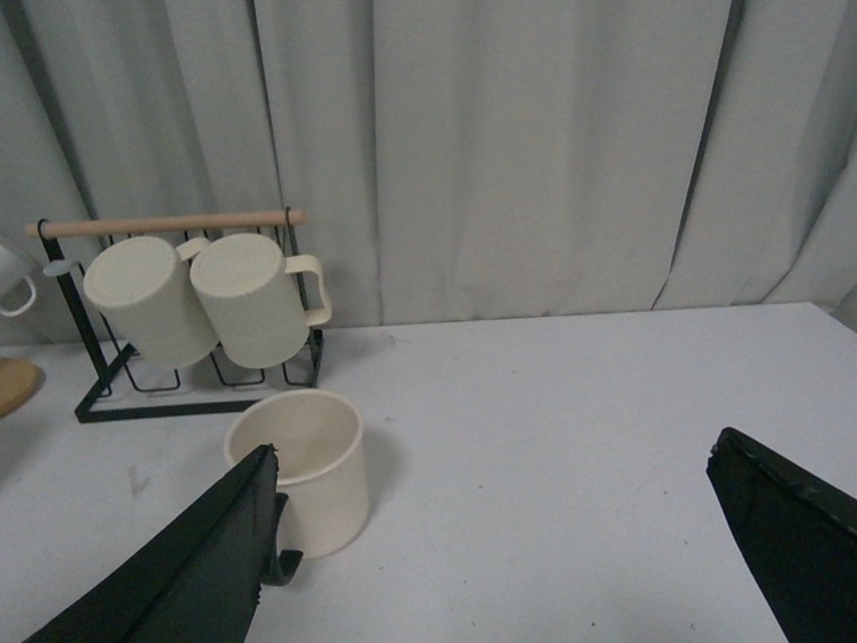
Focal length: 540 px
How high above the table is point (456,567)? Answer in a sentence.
Relative to the table, the height of point (456,567) is 0 mm.
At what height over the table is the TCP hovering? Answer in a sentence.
The fingertips are 259 mm off the table.
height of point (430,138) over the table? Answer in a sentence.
Point (430,138) is 228 mm above the table.
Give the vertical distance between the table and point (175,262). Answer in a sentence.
Point (175,262) is 162 mm above the table.
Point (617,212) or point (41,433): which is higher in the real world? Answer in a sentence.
Of point (617,212) and point (41,433), point (617,212) is higher.
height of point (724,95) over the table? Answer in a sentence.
Relative to the table, the height of point (724,95) is 260 mm.
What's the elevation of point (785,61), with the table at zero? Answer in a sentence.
Point (785,61) is 287 mm above the table.
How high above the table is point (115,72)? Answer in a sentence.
Point (115,72) is 296 mm above the table.
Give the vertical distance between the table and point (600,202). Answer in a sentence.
Point (600,202) is 155 mm above the table.
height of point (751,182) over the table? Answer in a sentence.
Relative to the table, the height of point (751,182) is 173 mm.
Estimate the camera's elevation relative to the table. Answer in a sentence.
The lens's height over the table is 329 mm.
